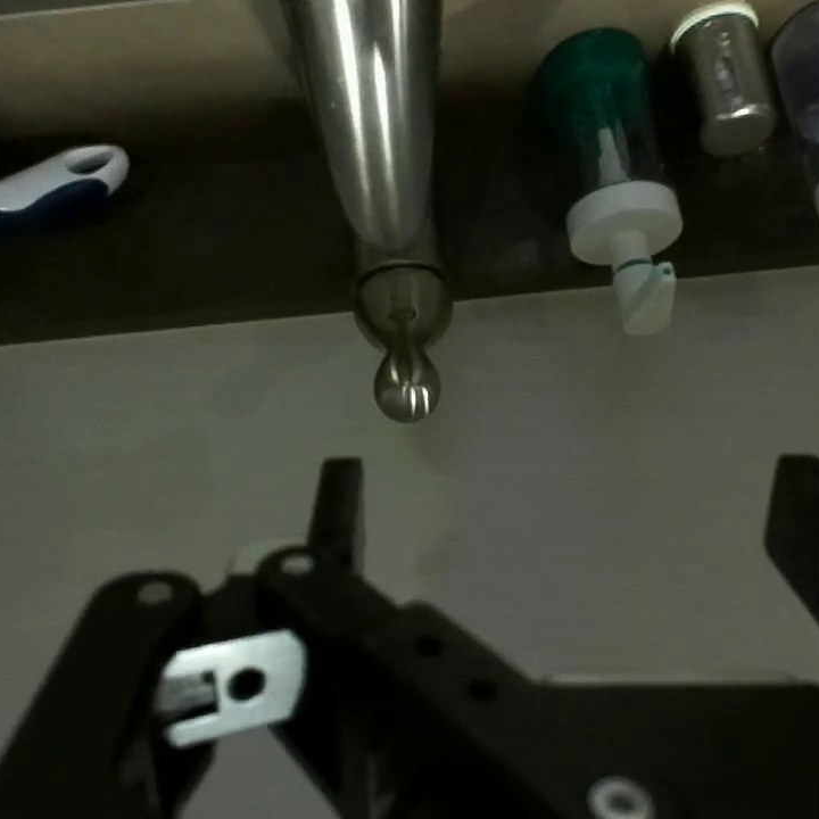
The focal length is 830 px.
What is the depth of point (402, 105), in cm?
23.3
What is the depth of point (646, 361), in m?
0.509
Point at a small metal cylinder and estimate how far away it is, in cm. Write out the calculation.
Position in the image: (713, 43)
Edge pixels: (694, 86), (764, 71)
Size in the image = √((764 - 694)² + (86 - 71)²) = 72 px
Actual size ≈ 3.6 cm
Depth = focal length · actual size / size in the image = 830 · 3.6 / 72 = 41.5 cm
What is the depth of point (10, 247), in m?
0.529
